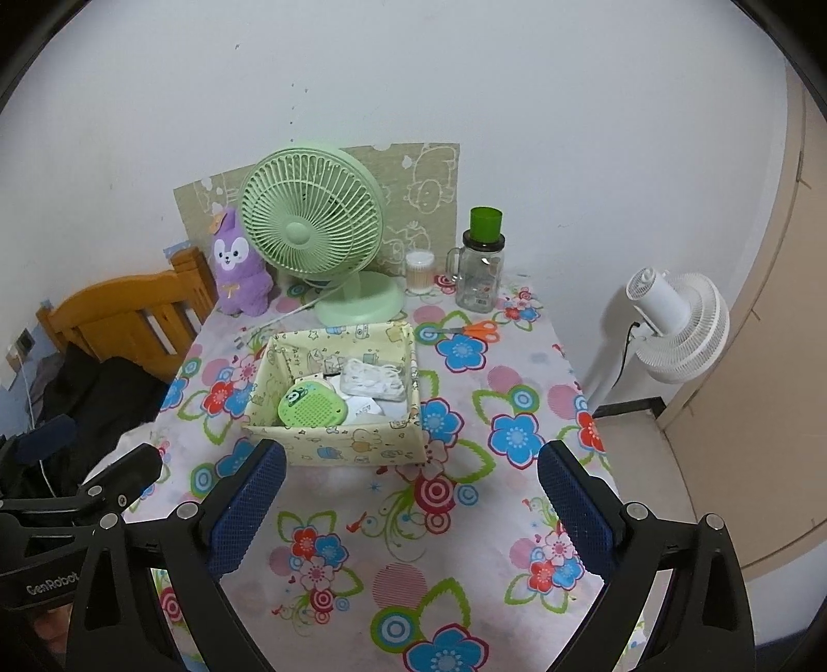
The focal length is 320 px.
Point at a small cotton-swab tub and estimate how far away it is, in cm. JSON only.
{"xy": [420, 272], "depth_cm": 58.5}
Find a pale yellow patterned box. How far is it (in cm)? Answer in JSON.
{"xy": [336, 447], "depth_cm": 32.7}
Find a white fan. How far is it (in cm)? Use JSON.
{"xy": [672, 326], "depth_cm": 54.1}
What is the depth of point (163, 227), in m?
0.527
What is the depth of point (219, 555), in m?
0.060
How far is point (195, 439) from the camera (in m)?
0.396
